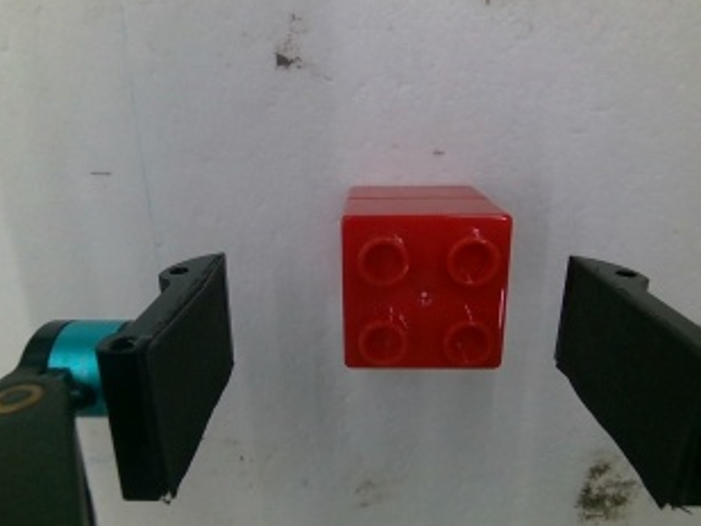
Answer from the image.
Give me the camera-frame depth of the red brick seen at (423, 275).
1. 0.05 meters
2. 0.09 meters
2

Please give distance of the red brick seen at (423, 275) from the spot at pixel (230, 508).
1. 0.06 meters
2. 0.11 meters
2

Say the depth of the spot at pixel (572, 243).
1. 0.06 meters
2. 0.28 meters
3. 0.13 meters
3

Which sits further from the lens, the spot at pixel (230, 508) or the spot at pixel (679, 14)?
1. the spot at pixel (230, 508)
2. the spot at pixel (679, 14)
1

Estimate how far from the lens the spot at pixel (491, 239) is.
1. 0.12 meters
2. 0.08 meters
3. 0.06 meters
2

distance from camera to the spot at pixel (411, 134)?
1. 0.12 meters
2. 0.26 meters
1

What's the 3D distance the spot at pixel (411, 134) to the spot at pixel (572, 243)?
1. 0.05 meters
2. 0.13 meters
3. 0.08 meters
1

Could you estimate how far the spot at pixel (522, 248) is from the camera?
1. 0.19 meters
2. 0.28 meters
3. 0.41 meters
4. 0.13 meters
4

